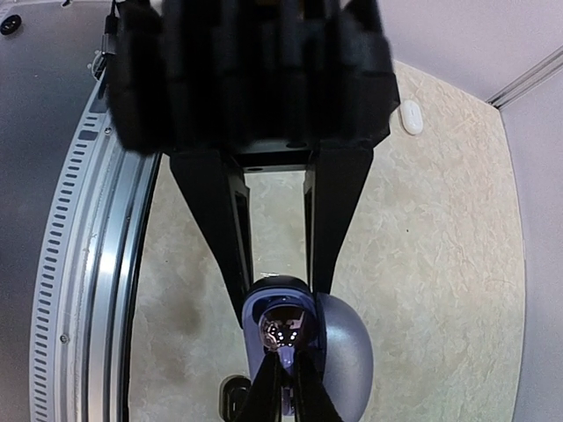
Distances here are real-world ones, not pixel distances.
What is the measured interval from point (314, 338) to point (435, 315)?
0.40 meters

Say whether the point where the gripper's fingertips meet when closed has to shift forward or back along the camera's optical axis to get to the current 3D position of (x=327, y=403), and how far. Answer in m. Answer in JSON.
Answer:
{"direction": "back", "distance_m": 0.032}

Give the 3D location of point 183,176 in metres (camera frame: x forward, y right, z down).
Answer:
(0.101, -0.035, -0.012)

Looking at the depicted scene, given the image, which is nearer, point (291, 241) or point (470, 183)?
point (291, 241)

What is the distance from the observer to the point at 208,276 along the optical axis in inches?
13.44

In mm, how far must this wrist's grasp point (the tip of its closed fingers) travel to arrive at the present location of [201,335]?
264

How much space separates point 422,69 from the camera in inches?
23.50

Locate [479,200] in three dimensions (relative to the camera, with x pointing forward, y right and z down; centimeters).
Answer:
(48.8, 37.5, -1.7)

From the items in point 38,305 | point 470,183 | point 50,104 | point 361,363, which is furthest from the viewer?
point 470,183

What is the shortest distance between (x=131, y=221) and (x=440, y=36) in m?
0.65

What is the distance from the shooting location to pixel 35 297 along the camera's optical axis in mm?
274

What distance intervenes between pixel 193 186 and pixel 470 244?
508mm

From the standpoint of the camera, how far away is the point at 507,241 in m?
0.49

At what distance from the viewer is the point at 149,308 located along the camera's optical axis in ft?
1.03

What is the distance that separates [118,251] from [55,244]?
89 mm

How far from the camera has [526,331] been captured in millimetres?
452

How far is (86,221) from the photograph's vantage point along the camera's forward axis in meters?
0.32

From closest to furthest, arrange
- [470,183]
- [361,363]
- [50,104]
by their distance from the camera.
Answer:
[361,363], [50,104], [470,183]

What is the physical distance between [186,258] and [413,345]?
339 millimetres

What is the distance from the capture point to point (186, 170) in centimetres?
10.1

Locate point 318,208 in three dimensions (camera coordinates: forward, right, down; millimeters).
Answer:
(106, 12, 0)

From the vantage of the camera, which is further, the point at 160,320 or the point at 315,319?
the point at 160,320

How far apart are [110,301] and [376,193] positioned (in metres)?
0.39

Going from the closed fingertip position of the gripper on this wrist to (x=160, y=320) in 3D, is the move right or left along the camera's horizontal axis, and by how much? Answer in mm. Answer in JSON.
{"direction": "left", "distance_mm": 143}

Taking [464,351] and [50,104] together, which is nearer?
[50,104]

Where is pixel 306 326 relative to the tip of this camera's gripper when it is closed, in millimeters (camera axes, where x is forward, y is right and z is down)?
(0, 7, -14)

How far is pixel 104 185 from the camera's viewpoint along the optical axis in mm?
334
